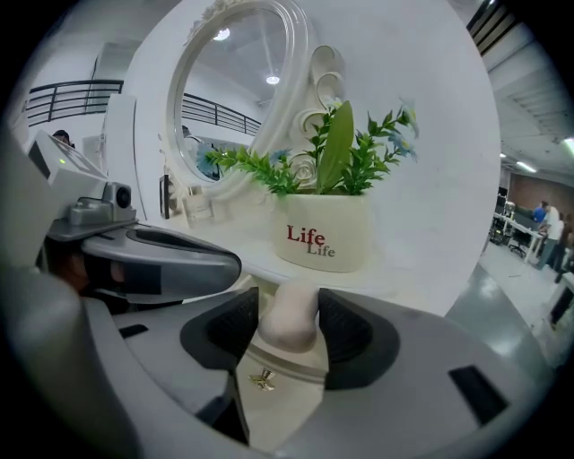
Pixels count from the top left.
Query: I need to know which of the spot at (212, 115) and the spot at (352, 112) is farther from the camera.
A. the spot at (212, 115)
B. the spot at (352, 112)
Result: A
Query: Please estimate how far the spot at (307, 125) lies from the spot at (212, 115).
A. 146 cm
B. 557 cm
C. 285 cm
Result: B
Query: Which is the more distant of the spot at (308, 175) and the spot at (332, 252)?
A. the spot at (332, 252)
B. the spot at (308, 175)
Result: B
Query: Which lies at a shorter distance from the camera: the spot at (307, 125) or the plant pot at (322, 243)?
A. the plant pot at (322, 243)
B. the spot at (307, 125)
Result: A
Query: Is the spot at (291, 259) less than 23 cm out from the lens?
A. No
B. Yes
Result: B
